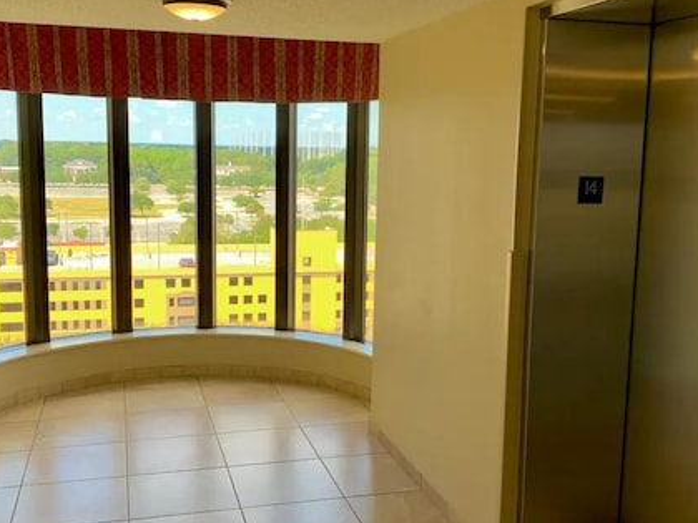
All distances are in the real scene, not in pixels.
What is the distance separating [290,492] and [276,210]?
254cm

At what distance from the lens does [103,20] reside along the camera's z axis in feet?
12.0

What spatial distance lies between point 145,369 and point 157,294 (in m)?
0.56

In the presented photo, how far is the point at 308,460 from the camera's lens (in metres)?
4.25

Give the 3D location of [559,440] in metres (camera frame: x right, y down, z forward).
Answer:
(0.82, 0.70, 3.06)

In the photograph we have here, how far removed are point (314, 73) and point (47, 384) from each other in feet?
9.14

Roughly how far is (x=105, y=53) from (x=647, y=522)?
4082 mm

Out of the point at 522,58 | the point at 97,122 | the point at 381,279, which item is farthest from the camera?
the point at 97,122

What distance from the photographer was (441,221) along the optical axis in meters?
3.64

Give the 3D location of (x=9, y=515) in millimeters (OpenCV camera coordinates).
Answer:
(-1541, 1153, 3512)

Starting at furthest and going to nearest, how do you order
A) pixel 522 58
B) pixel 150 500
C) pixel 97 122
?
pixel 97 122 → pixel 150 500 → pixel 522 58

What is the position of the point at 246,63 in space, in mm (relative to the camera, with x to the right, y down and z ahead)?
(-688, -1330, 5282)

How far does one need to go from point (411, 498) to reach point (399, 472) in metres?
0.32

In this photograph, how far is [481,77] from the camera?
3206 mm

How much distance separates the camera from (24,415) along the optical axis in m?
4.90

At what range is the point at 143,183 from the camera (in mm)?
5590

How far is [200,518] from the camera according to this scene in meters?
3.52

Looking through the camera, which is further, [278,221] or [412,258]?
[278,221]

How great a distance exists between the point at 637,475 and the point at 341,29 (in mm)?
2417

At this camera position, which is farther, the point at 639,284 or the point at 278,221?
the point at 278,221

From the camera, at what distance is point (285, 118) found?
225 inches

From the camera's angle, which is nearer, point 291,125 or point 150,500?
point 150,500

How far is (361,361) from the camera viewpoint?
539 centimetres
